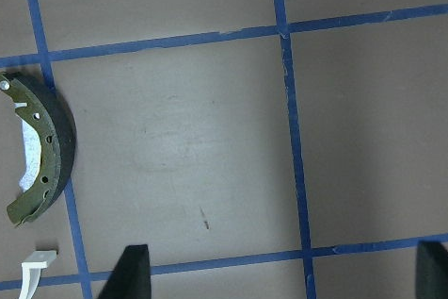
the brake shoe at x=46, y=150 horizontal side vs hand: left
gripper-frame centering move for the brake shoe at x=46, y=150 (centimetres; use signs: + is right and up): [-21.3, -2.8]
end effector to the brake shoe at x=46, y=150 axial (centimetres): 26.9
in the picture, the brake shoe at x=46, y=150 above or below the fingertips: above
